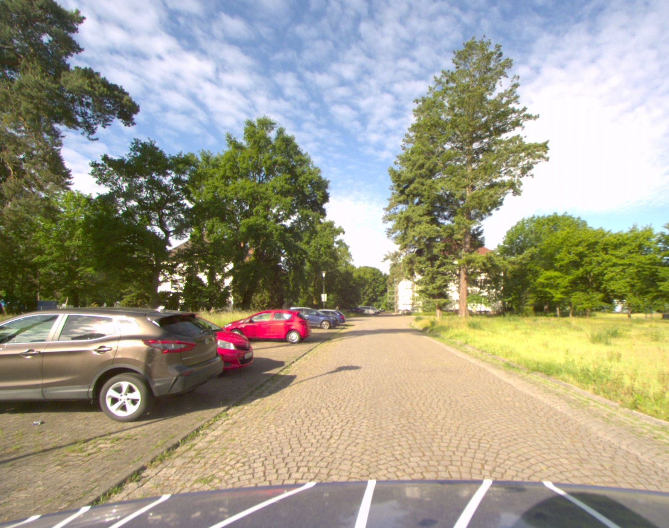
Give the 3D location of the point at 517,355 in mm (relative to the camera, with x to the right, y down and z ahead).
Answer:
(5621, 2770, 9626)

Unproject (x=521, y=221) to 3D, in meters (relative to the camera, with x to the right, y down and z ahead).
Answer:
(34.26, -7.69, 60.21)

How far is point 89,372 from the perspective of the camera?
15.8ft

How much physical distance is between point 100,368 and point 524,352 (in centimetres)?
1143

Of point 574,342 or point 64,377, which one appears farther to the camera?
point 574,342

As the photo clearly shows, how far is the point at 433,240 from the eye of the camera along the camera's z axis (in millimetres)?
35942

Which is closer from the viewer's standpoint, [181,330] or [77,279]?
[181,330]

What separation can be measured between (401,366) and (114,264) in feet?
106

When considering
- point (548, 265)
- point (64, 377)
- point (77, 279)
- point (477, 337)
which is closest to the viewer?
point (64, 377)

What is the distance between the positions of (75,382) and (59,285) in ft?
178

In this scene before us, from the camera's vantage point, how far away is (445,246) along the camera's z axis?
37.1 m

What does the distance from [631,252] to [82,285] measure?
7080 cm

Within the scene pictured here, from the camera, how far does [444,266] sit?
36021mm

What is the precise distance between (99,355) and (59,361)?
2.11 feet

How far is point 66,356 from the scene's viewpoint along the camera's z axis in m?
5.05

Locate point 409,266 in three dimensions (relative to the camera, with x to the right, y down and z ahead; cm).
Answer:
(843, 26, 3719)

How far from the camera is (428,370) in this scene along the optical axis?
8.41 m

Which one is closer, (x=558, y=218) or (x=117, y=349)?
(x=117, y=349)

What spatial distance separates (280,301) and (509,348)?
56.7m

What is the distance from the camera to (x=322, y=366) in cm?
968

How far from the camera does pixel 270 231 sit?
4273cm

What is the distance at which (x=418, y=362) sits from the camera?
9652 mm

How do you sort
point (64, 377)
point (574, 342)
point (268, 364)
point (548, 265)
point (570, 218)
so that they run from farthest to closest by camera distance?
point (570, 218) > point (548, 265) > point (574, 342) > point (268, 364) > point (64, 377)
